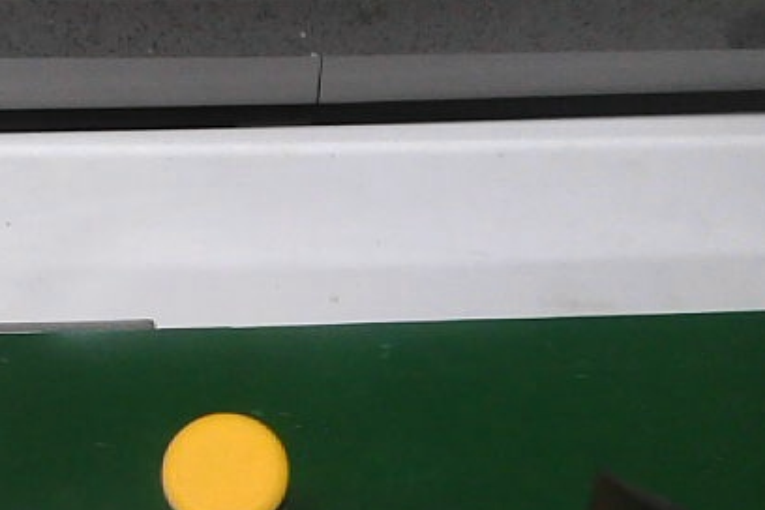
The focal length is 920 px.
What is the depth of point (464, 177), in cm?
51.7
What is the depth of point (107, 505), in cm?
34.9
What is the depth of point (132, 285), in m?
0.47
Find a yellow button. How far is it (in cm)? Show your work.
Location: (225, 471)
Endpoints: (162, 473), (287, 473)
Span in the image = 287 - 162 = 125 px
Real span: about 3.9 cm
Distance = focal length * real span / span in the image = 920 * 3.9 / 125 = 28.7 cm
